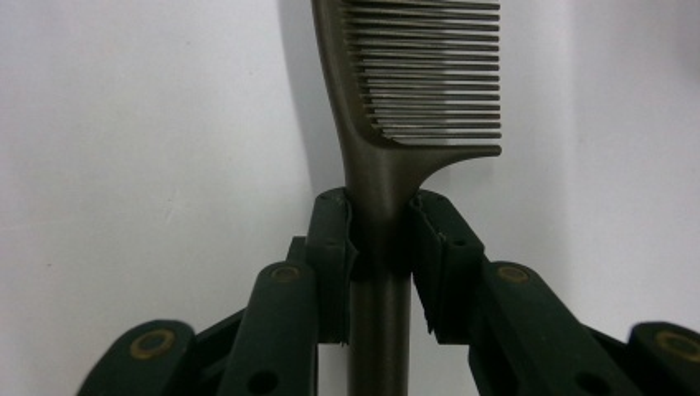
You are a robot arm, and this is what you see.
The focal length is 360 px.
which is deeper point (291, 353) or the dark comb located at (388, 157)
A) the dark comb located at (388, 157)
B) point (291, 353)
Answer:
A
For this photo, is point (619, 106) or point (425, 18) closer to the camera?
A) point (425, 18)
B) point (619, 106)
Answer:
A
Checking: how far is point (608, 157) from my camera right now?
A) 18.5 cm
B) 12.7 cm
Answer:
B
